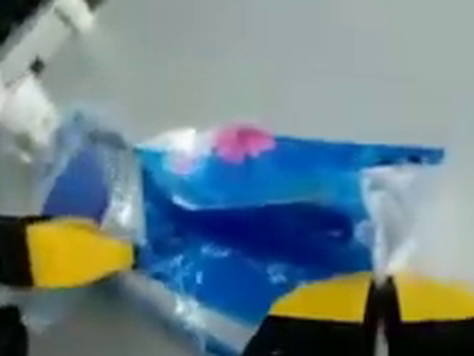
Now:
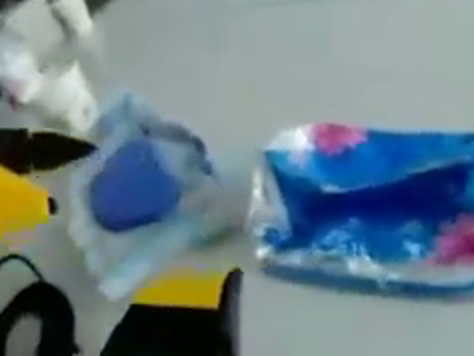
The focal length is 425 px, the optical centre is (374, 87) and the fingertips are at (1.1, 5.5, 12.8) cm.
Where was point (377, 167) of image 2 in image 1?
[274, 179]
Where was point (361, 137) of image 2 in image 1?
[269, 143]
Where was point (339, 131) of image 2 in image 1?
[249, 135]
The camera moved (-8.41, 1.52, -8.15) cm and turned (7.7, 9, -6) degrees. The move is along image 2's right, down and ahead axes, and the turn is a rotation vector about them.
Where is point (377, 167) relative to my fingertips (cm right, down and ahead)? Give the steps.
Match in image 1: (274, 179)
Lens distortion: small
Corrected for the turn = (274, 179) rotated by (-7.7, -9, 6) degrees = (181, 232)
Disparity in x = 181 - 377 = -196 px
Pixels from centre = 181 - 374 = -193 px
Depth = (focal length * move right - pixels from centre * move ahead) / disparity = (425 * (-8.41) - (-193) * (-8.15)) / (-196) = (-3574.25 - 1572.95) / (-196) = -5147.2 / (-196) = 26.3 cm
Right of the camera = (x - centre x) * depth / focal length = (377 - 374) * 26.3 / 425 = 0.2 cm
Down from the camera = (y - centre y) * depth / focal length = (167 - 87) * 26.3 / 425 = 5.0 cm
Offset = (right, down, depth) - fingertips = (0.2, 5.0, 26.3) - (1.1, 5.5, 12.8) = (-0.9, -0.5, 13.5) cm
Between the fingers? no
